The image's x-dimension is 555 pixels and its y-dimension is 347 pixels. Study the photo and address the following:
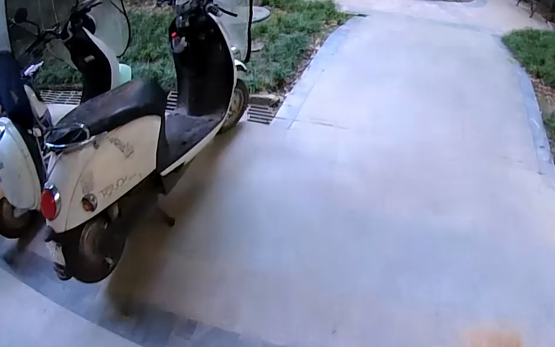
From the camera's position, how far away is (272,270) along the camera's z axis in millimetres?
1593

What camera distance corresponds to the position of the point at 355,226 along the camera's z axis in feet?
5.679

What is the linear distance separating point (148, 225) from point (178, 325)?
0.505m

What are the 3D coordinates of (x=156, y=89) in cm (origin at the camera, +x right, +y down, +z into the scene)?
(-56.0, -37.7, 154.9)

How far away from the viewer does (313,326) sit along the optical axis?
1.390 metres

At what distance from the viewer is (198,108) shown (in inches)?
79.65

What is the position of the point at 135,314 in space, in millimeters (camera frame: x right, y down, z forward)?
(-669, 569, 1448)

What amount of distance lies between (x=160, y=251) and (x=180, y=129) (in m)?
0.678

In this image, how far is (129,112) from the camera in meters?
1.361

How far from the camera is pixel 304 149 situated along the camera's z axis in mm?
2254

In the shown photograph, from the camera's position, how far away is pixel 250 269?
1608mm

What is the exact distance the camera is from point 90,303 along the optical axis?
1.493 meters

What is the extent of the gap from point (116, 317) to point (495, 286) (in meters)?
1.749

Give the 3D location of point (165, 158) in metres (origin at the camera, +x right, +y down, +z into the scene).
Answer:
(-0.521, -0.079, 1.629)

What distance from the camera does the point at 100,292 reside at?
1506 millimetres
